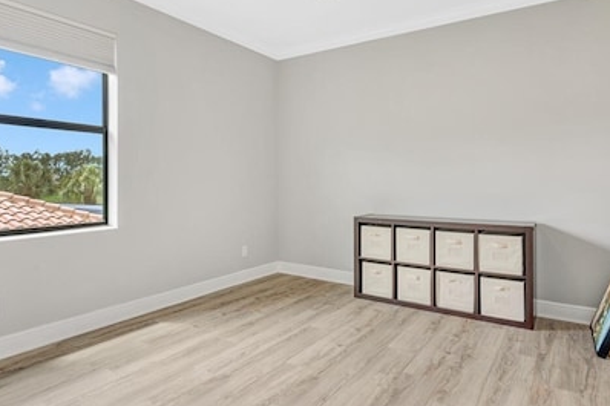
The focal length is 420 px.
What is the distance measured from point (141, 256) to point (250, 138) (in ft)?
5.77

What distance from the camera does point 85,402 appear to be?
2153mm

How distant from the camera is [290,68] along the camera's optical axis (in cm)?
478

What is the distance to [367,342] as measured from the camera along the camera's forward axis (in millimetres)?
2964

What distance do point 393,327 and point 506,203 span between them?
1448 millimetres

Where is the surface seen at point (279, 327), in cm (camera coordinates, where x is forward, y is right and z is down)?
(321, -20, 92)

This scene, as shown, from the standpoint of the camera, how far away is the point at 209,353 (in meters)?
2.75

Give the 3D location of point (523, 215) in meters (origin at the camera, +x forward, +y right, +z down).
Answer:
(3.56, 1.80, 0.09)

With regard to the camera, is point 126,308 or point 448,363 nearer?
point 448,363

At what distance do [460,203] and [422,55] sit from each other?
1416mm

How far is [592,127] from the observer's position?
10.7 feet

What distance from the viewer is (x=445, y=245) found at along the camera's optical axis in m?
3.57

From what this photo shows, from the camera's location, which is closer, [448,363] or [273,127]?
[448,363]

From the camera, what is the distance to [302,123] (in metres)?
4.72

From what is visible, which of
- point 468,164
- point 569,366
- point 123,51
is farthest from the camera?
point 468,164

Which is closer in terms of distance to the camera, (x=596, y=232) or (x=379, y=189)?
(x=596, y=232)

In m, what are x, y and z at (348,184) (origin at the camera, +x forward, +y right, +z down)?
(4.45, 0.45, -0.21)

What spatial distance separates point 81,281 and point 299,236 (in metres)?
2.37

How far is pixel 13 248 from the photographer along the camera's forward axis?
2.63 meters

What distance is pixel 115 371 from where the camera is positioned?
2482mm

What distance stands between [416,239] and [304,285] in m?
1.30

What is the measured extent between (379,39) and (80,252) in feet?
10.8

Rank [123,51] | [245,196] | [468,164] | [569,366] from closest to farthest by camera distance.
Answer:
[569,366] < [123,51] < [468,164] < [245,196]
